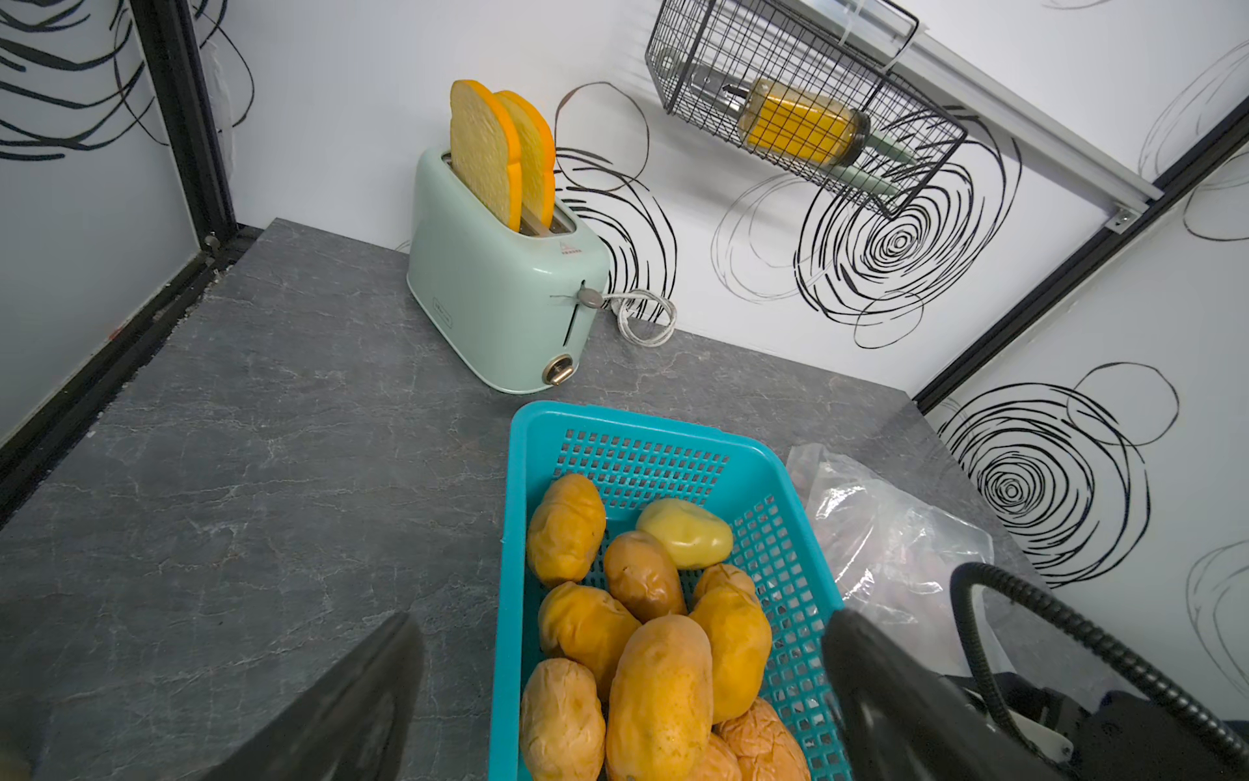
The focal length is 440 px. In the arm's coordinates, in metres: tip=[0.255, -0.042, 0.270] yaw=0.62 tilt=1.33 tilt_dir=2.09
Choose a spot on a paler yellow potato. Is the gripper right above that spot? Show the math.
Paler yellow potato: pixel (661, 687)
Going straight down, the gripper lands at: (494, 770)
Gap right in the image ~ 0.091 m
Gap up in the image ~ 0.045 m
Image right, in the arm's axes = (cos(yaw), sin(yaw)) = (cos(0.62), sin(0.62)) = (0.814, 0.581)
Image up, in the arm's axes = (-sin(yaw), cos(yaw)) = (-0.581, 0.814)
Move = gap right * image right + gap up * image up = 0.091 * (0.814, 0.581) + 0.045 * (-0.581, 0.814) = (0.048, 0.090) m
Goal = tip + move = (0.255, -0.042) + (0.048, 0.090) = (0.303, 0.048) m
Length of the move = sqrt(0.048**2 + 0.090**2) = 0.102 m
Lined up (within 0.02 m)? 0.102 >= 0.02, so no
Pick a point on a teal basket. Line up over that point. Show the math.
Teal basket: pixel (644, 457)
Going straight down, the gripper lands at: (494, 770)
Gap right in the image ~ 0.101 m
Gap up in the image ~ 0.230 m
Image right, in the arm's axes = (cos(yaw), sin(yaw)) = (cos(0.62), sin(0.62)) = (0.814, 0.581)
Image up, in the arm's axes = (-sin(yaw), cos(yaw)) = (-0.581, 0.814)
Move = gap right * image right + gap up * image up = 0.101 * (0.814, 0.581) + 0.230 * (-0.581, 0.814) = (-0.051, 0.246) m
Goal = tip + move = (0.255, -0.042) + (-0.051, 0.246) = (0.204, 0.204) m
Length of the move = sqrt((-0.051)**2 + 0.246**2) = 0.251 m
Lined up already (within 0.02 m)? 0.251 >= 0.02, so no
